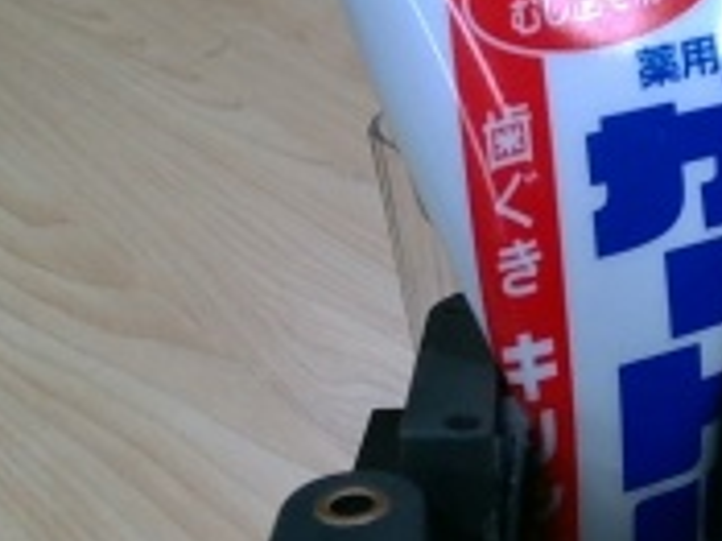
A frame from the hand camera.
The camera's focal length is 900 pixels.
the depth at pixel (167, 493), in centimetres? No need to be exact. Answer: 30
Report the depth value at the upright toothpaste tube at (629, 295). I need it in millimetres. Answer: 76
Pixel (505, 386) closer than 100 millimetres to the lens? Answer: Yes
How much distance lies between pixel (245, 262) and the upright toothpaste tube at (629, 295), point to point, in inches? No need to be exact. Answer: 12
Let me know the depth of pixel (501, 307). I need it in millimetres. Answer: 78
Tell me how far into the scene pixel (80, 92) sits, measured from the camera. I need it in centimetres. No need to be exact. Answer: 46
